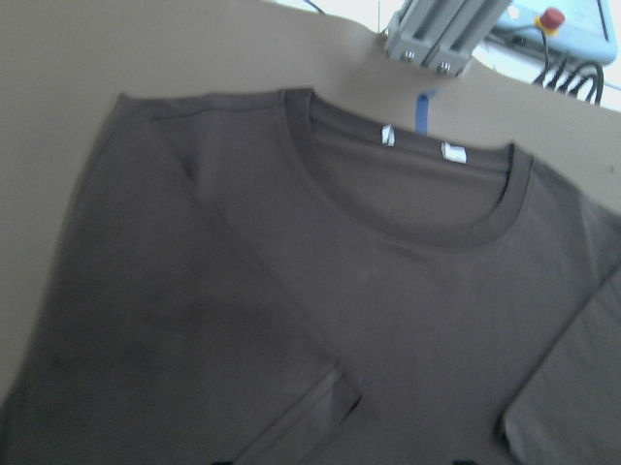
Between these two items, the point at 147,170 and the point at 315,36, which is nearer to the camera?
the point at 147,170

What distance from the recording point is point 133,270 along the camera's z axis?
9.57 inches

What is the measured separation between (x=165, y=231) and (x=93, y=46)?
0.141m

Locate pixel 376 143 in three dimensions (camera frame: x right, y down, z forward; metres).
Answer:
(0.048, -0.067, 0.328)

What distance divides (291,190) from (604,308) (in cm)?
23.9

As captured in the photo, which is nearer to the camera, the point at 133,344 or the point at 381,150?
the point at 133,344

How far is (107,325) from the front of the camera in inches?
8.99

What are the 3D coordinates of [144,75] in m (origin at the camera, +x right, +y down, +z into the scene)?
(-0.110, -0.106, 0.298)

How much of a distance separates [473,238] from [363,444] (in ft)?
0.521

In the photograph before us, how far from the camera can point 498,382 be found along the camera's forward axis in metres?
0.275

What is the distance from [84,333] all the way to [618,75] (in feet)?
2.384

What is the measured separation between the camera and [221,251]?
261 mm

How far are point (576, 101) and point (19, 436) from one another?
0.484 metres

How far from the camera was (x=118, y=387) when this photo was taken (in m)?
0.218

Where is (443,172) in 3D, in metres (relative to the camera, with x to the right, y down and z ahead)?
(0.098, -0.046, 0.334)

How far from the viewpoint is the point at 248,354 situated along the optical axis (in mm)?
240

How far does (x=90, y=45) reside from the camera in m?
0.296

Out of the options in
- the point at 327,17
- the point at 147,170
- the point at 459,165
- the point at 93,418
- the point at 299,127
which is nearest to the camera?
the point at 93,418

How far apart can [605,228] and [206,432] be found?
1.089 ft

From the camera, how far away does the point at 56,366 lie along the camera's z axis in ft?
0.704

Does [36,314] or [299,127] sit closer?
[36,314]

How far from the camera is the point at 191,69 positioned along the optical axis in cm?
31.0

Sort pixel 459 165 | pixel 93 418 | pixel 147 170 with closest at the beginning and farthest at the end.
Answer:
pixel 93 418
pixel 147 170
pixel 459 165
